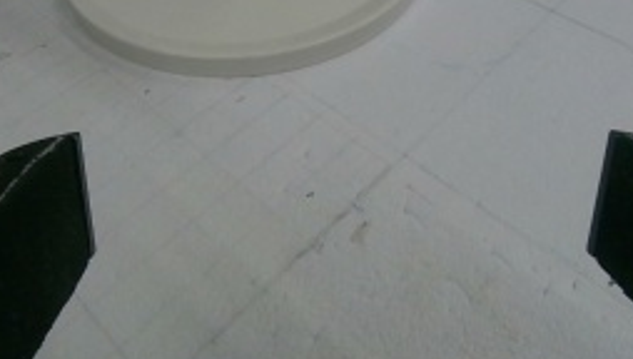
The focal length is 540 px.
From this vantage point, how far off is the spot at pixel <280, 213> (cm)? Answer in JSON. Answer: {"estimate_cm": 20.4}
